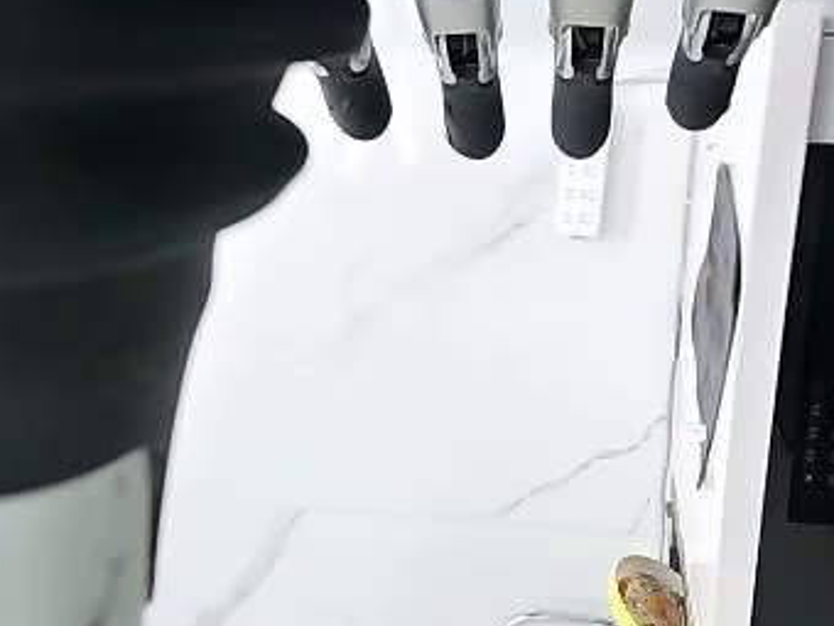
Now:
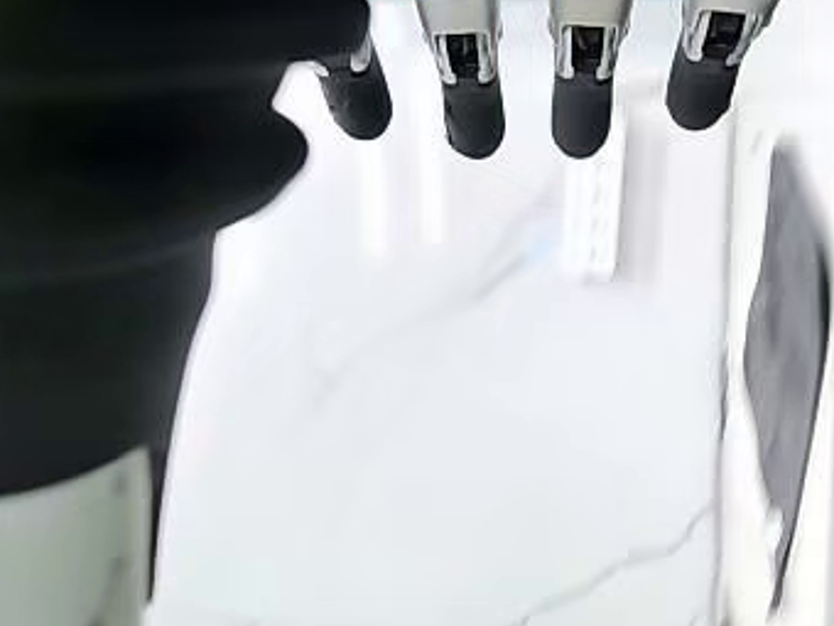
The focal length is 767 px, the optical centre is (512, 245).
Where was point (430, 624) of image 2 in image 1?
[440, 504]
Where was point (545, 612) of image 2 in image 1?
[532, 494]
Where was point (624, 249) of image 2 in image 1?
[604, 217]
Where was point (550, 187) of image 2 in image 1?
[547, 165]
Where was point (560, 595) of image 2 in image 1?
[544, 481]
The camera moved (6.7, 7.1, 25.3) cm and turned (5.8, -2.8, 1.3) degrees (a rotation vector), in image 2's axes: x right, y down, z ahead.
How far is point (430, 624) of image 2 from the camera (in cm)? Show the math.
Match in image 1: (440, 504)
Lens distortion: small
Without the rotation = (440, 504) rotated by (-5.8, 2.8, -1.3) degrees = (483, 594)
Shift in x = 483 - 430 = 53 px
Pixels from centre = 483 - 512 = -29 px
Depth = (focal length × move right - pixels from centre × move ahead) / shift = (767 × 6.7 - (-29) × 25.3) / 53 = (5138.9 - (-733.7)) / 53 = 5872.6 / 53 = 110.8 cm
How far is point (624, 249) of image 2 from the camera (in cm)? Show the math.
Match in image 1: (604, 217)
Lens distortion: small
Without the rotation = (604, 217) rotated by (-5.8, 2.8, -1.3) degrees = (643, 292)
Shift in y = 292 - 249 = 43 px
Pixels from centre = 292 - 245 = 47 px
Depth = (focal length × move down - pixels from centre × move ahead) / shift = (767 × 7.1 - 47 × 25.3) / 43 = (5445.7 - 1189.1) / 43 = 4256.6 / 43 = 99.0 cm
